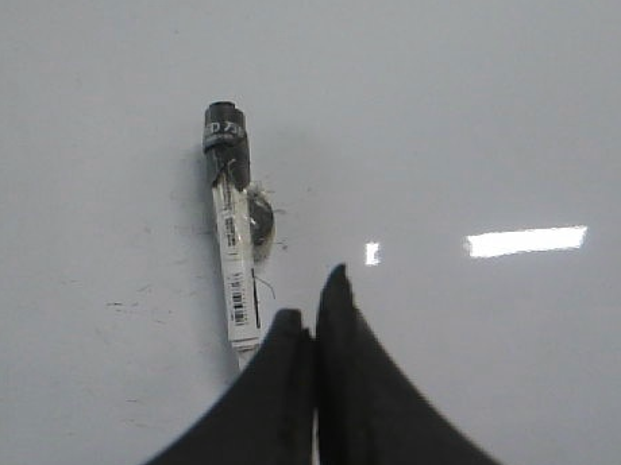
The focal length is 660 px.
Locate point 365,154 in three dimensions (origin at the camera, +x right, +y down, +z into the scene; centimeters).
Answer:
(2.8, -4.1, 34.0)

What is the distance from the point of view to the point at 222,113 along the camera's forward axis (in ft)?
1.016

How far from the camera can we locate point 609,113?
1.120 feet

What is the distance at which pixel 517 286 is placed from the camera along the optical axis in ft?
1.081

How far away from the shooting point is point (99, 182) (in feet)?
1.110

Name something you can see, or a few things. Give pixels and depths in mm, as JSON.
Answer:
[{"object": "marker", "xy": [235, 236], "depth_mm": 308}, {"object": "whiteboard", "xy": [536, 73], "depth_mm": 345}]

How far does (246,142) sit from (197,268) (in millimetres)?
69

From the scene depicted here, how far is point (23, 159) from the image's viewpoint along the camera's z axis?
0.340 metres

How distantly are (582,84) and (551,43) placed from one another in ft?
0.089

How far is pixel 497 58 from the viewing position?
1.135 feet

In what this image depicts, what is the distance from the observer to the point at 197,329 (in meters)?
0.329

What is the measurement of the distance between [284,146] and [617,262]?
177mm

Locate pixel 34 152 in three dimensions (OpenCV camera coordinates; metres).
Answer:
(-0.141, -0.041, 0.340)

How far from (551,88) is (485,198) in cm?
7.0

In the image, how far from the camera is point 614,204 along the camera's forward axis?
1.099 ft
